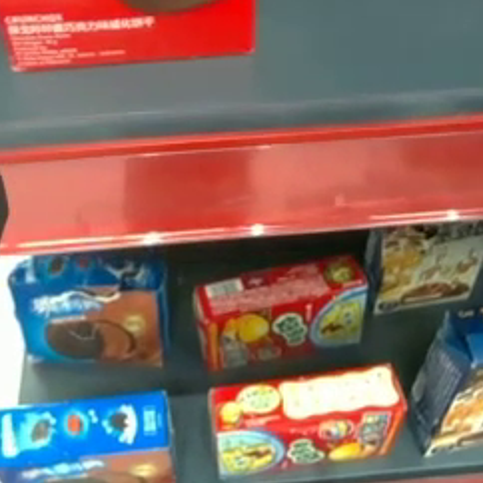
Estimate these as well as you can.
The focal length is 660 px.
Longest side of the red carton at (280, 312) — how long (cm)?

14.2cm

